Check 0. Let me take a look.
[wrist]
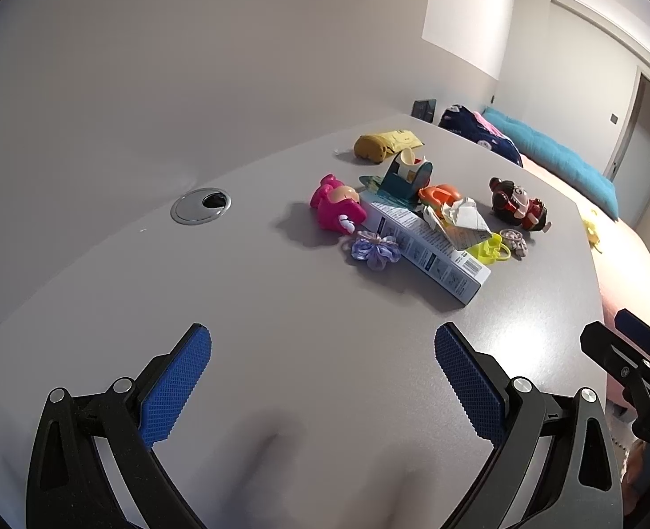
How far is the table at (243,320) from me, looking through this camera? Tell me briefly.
Roughly 7.2 inches from the viewpoint.

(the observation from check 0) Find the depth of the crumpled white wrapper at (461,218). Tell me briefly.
Roughly 8.0 inches.

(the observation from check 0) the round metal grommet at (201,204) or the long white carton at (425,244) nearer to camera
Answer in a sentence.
The long white carton is closer.

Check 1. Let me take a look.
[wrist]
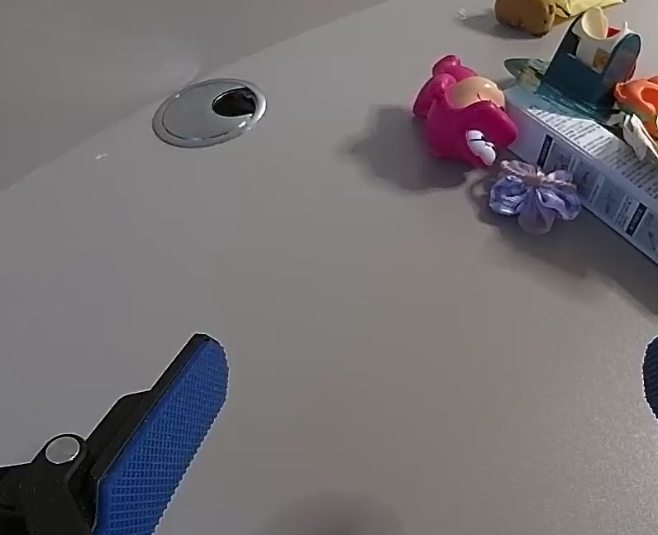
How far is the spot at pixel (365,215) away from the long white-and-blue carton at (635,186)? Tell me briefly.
Roughly 4.7 inches.

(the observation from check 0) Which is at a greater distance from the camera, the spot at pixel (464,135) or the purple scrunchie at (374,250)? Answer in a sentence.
My answer is the spot at pixel (464,135).

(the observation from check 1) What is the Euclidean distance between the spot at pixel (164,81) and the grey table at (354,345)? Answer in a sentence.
I'd say 8.1 inches.

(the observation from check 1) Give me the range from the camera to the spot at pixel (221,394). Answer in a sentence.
That's 4.6 inches.

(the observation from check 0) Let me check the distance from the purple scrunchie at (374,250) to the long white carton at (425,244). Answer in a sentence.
That's roughly 1.7 inches.

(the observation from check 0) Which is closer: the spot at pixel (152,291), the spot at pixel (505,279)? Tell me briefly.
The spot at pixel (152,291).

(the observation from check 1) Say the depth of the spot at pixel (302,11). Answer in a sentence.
It's about 12.8 inches away.

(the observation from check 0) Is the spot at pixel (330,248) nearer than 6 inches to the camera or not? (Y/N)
N

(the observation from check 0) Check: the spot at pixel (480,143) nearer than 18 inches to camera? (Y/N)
N

